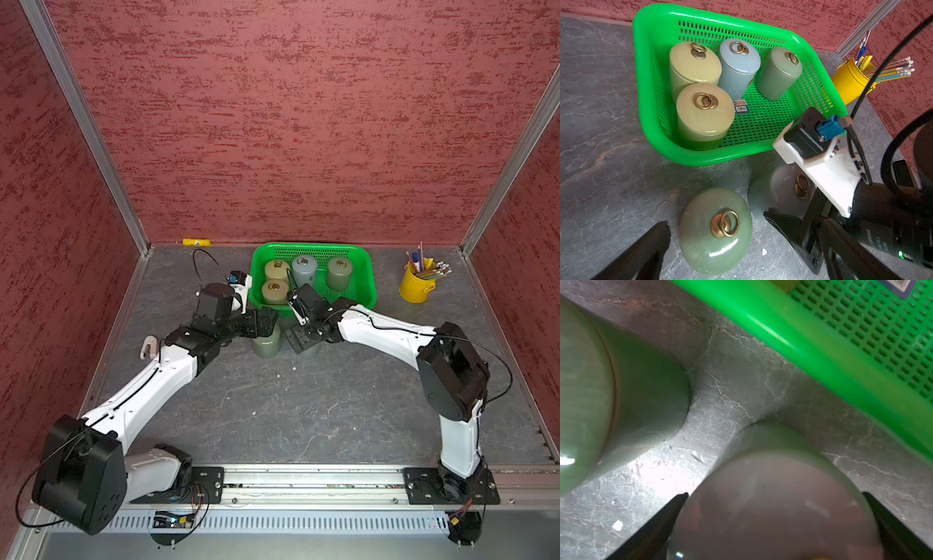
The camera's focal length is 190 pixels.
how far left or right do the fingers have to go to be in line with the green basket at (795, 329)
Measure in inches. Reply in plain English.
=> The TCP must translate sideways to align with the green basket at (795, 329), by 0.3 in to the right.
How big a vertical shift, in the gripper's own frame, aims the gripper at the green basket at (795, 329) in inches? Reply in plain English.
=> Looking through the wrist camera, the vertical separation between the gripper's forward line and the green basket at (795, 329) is 3.2 in up.
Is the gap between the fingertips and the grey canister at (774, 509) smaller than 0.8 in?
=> no
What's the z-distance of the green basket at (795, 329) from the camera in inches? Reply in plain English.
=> The distance from the camera to the green basket at (795, 329) is 2.1 in.
